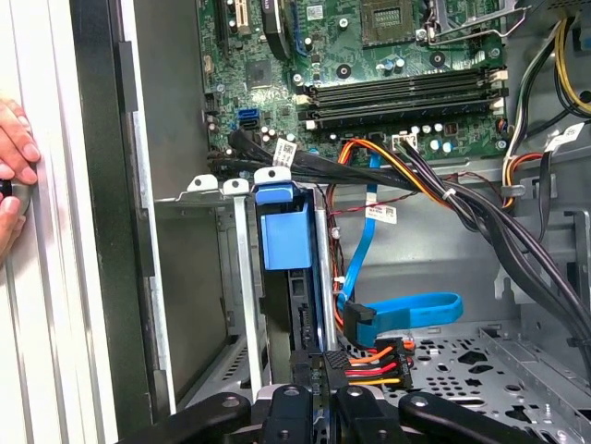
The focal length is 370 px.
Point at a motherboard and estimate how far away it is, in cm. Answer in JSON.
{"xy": [317, 74], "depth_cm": 30.4}
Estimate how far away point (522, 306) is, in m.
0.29
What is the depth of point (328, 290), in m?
0.18
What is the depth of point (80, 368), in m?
0.37
